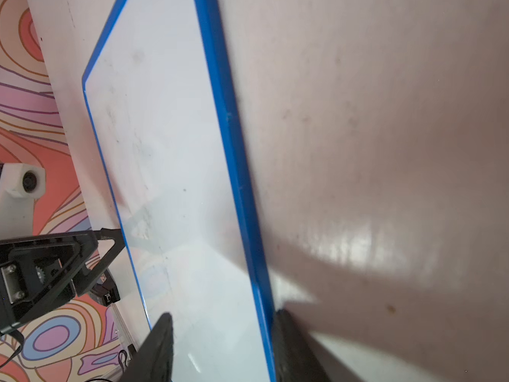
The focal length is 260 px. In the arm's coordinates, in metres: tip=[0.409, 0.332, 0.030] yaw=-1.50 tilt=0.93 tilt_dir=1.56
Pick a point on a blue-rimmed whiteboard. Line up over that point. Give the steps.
Blue-rimmed whiteboard: at (157, 84)
Where the gripper would land: (266, 299)
Offset right in the image ≈ -0.072 m
Offset up in the image ≈ 0.075 m
Image right, in the arm's axes = (cos(yaw), sin(yaw)) = (cos(-1.50), sin(-1.50)) = (0.071, -0.997)
Image up, in the arm's axes = (-sin(yaw), cos(yaw)) = (0.997, 0.071)
Move = offset right × image right + offset up × image up = -0.072 × (0.071, -0.997) + 0.075 × (0.997, 0.071) = (0.070, 0.077) m
New position = tip + move = (0.409, 0.332) + (0.070, 0.077) = (0.479, 0.409) m
Length of the move = √(0.070² + 0.077²) = 0.104 m
Lined up already (within 0.02 m)? 0.104 ≥ 0.02, so no
